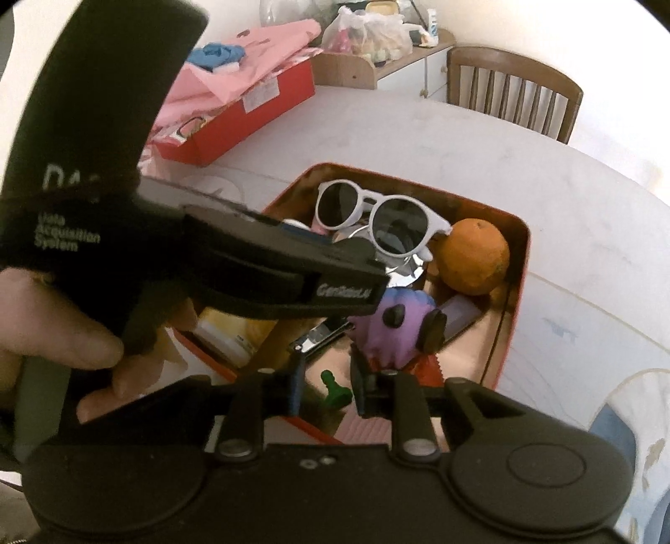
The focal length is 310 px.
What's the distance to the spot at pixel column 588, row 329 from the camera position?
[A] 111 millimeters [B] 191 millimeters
B
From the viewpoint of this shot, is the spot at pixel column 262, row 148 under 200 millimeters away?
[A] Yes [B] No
B
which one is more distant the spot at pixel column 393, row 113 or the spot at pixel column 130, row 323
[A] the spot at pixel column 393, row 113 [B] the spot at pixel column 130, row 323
A
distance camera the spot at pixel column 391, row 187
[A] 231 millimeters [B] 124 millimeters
A
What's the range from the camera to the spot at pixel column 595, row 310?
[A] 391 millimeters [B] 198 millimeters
B
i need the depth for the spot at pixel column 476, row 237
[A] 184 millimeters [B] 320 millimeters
A
